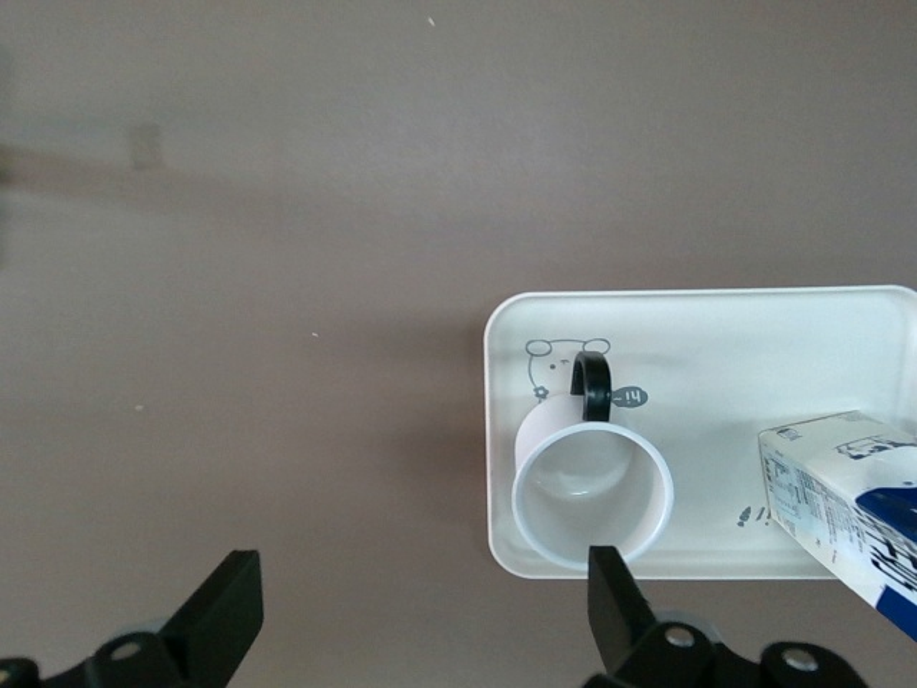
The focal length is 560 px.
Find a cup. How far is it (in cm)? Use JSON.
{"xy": [593, 483], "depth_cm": 41.4}
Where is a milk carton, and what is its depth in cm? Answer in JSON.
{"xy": [838, 472], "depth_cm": 32.0}
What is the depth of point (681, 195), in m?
0.373
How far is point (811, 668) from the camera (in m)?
0.092
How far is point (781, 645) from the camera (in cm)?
10.0
